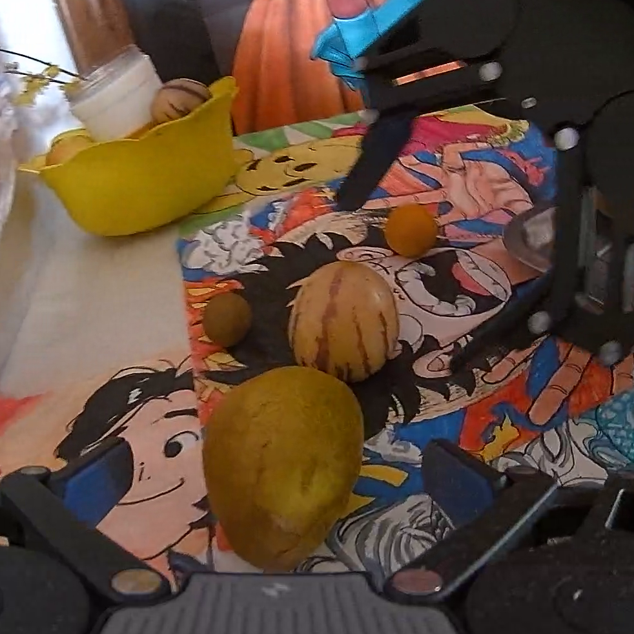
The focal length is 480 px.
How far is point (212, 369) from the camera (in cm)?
24.8
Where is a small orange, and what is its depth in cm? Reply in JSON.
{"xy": [412, 230], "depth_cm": 27.7}
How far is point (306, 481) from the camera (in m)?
0.133
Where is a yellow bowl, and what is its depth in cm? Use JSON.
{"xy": [144, 183], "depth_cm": 36.6}
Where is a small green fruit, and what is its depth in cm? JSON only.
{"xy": [228, 318], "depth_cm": 25.3}
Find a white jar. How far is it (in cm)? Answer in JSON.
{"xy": [119, 99], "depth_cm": 34.5}
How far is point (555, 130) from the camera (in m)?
0.130
